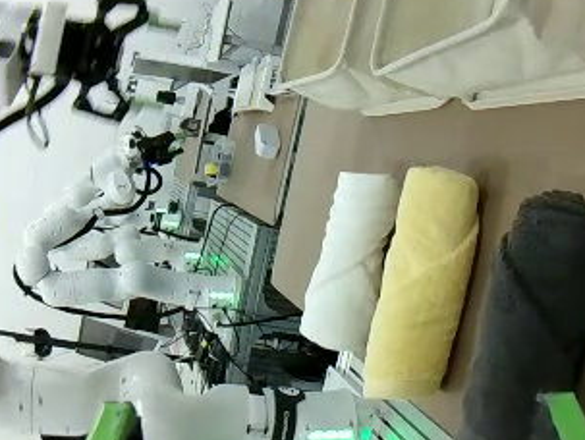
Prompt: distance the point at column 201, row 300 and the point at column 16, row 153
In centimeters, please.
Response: around 303 centimeters

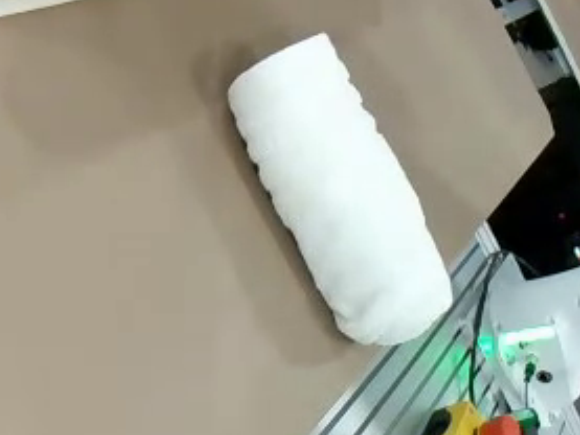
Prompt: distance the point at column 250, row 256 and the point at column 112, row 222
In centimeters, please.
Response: around 11 centimeters

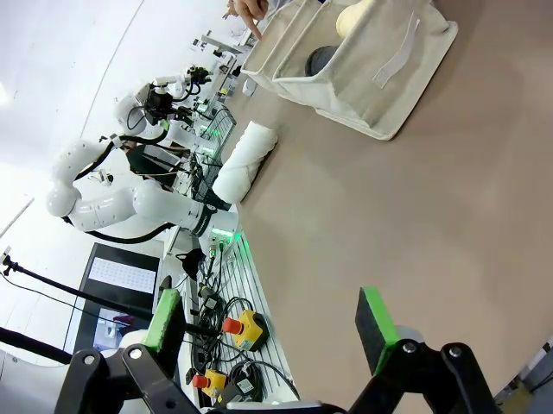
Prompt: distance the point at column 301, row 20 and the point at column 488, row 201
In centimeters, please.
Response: around 52 centimeters

